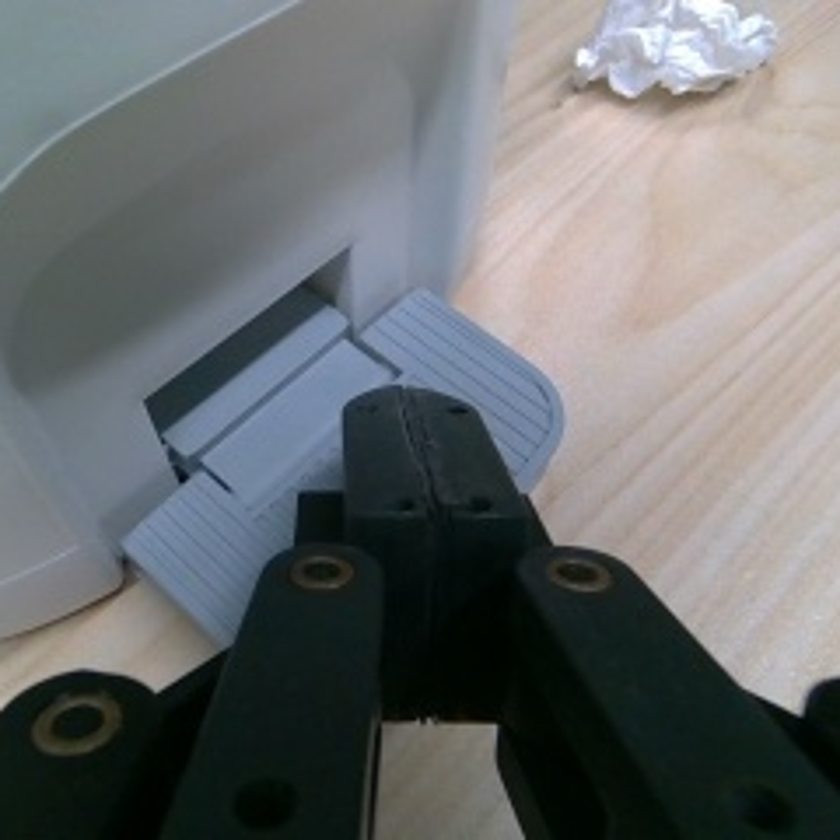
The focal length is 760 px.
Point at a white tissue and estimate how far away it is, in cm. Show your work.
Location: (687, 43)
Opposite edges: (579, 49), (771, 49)
Size in the image = 771 - 579 = 192 px
Actual size ≈ 4.4 cm
Distance = focal length * actual size / size in the image = 760 * 4.4 / 192 = 17.4 cm
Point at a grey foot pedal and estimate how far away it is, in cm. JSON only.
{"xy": [250, 432], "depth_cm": 12.3}
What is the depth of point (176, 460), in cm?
12.2
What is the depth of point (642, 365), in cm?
14.2
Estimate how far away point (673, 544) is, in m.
0.121
